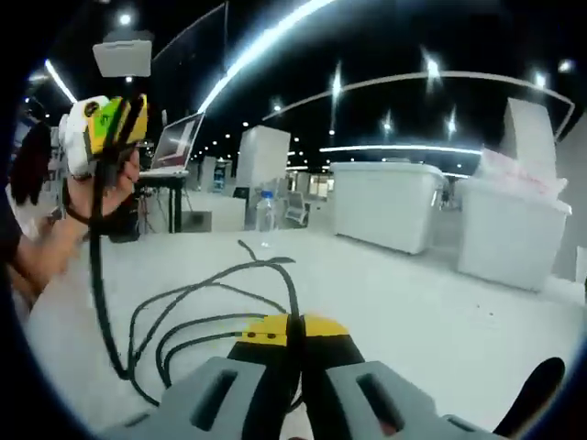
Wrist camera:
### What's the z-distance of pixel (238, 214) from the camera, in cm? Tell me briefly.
Looks like 208.5cm.

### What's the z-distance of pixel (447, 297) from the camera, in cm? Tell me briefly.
Looks like 26.7cm.

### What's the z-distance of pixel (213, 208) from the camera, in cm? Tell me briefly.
Looks like 187.2cm.

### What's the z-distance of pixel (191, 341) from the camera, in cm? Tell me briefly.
Looks like 14.0cm.

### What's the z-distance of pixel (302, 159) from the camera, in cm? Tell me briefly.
Looks like 543.3cm.

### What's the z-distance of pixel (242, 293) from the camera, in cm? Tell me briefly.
Looks like 25.7cm.

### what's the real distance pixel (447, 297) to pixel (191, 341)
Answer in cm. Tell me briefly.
The distance is about 40.0cm.

